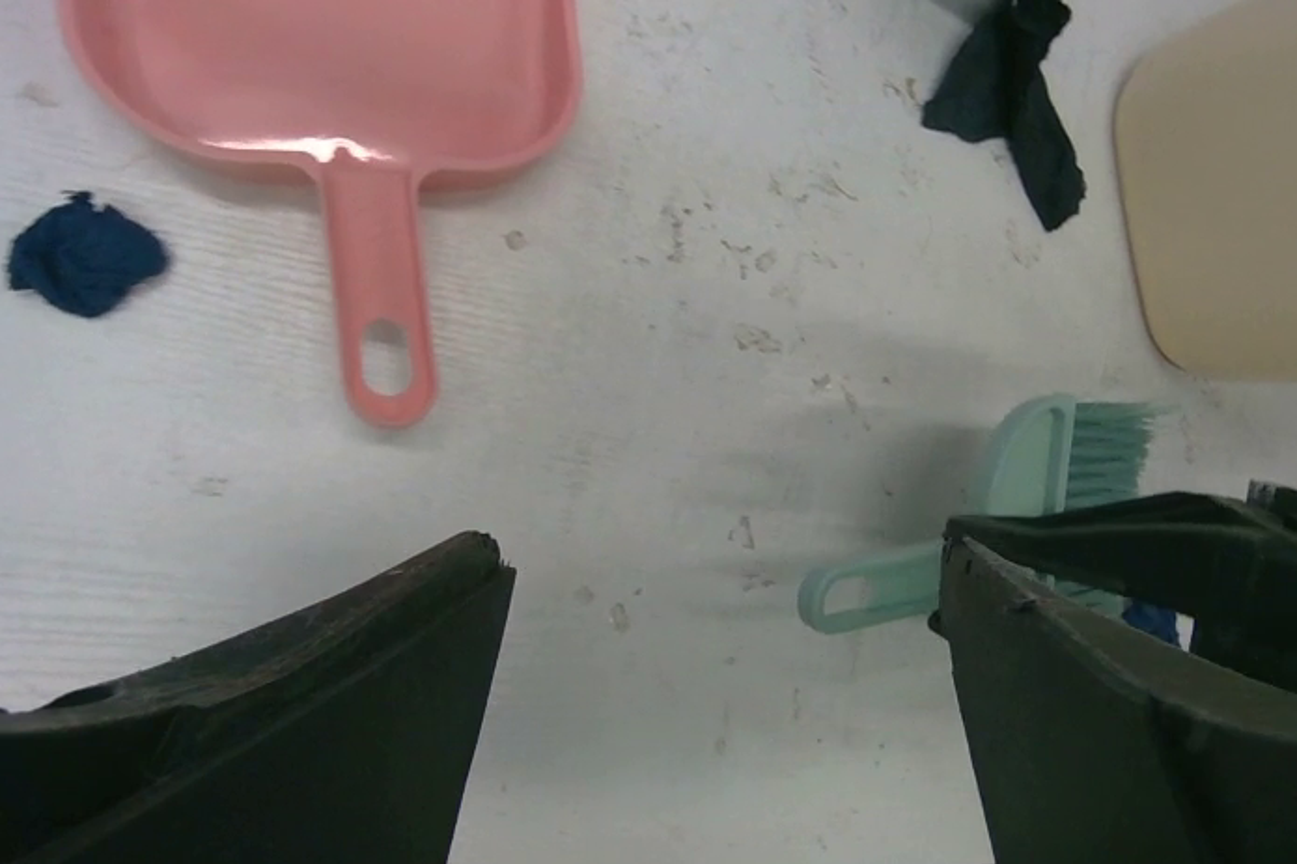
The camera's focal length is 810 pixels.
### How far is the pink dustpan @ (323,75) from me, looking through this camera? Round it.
~0.26 meters

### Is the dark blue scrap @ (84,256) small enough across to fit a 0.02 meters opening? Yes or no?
no

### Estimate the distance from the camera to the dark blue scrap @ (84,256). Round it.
~0.22 meters

